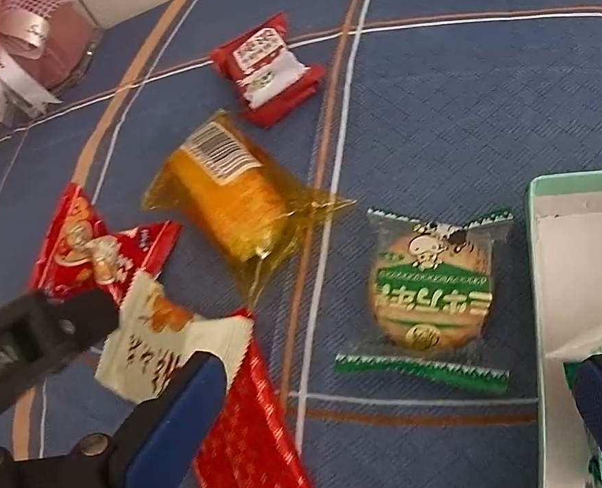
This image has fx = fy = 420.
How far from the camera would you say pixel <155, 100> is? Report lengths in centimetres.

32.2

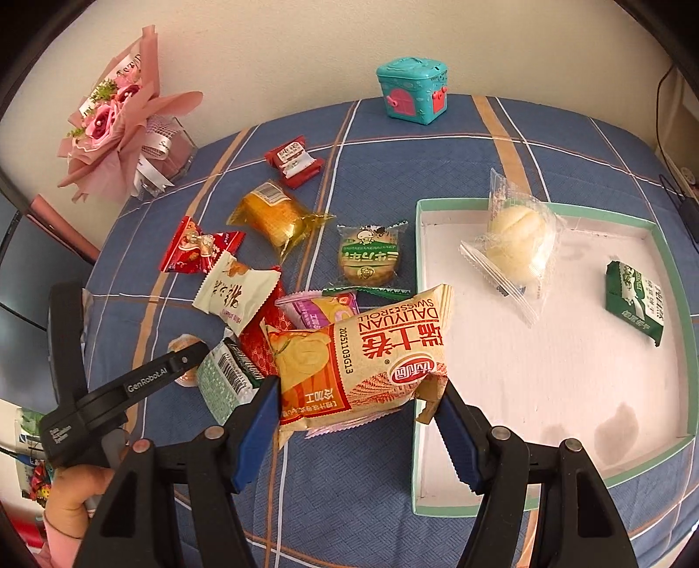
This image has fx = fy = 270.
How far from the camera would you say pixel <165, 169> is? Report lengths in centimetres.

38.2

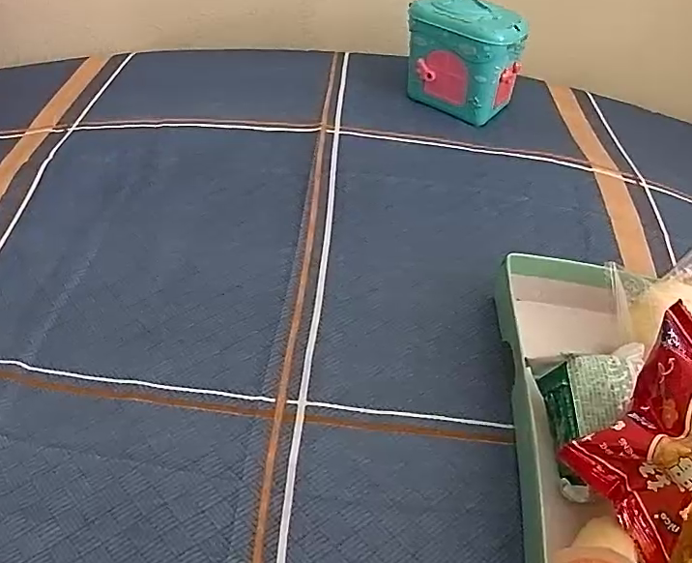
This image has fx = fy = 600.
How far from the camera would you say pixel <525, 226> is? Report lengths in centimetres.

37.0

